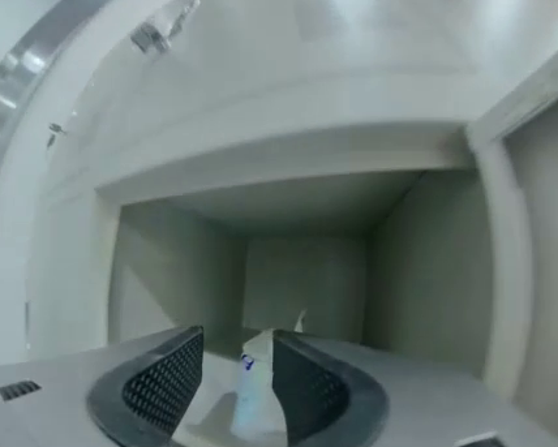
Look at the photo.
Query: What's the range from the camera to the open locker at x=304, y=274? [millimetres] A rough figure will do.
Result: roughly 409 millimeters
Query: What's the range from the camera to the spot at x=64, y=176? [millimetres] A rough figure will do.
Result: roughly 167 millimeters
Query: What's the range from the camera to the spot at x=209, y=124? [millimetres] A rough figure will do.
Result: roughly 98 millimeters
